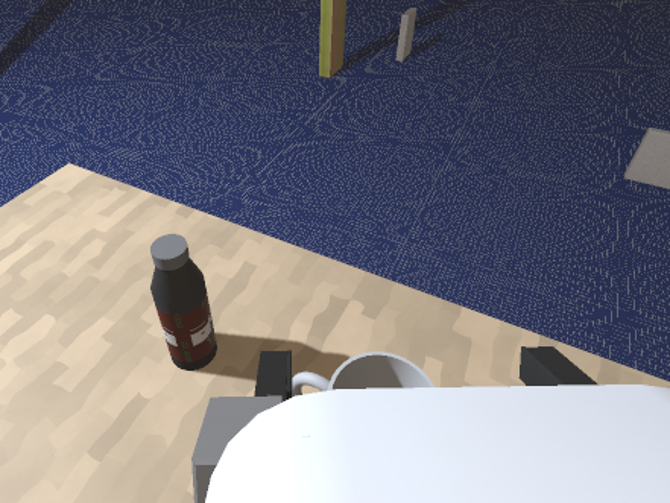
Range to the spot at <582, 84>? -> 8.3 ft
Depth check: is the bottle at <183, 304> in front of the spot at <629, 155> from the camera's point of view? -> yes
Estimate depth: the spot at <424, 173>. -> 6.2 ft
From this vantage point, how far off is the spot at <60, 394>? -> 1.5 ft
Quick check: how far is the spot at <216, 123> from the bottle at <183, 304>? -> 6.1 ft
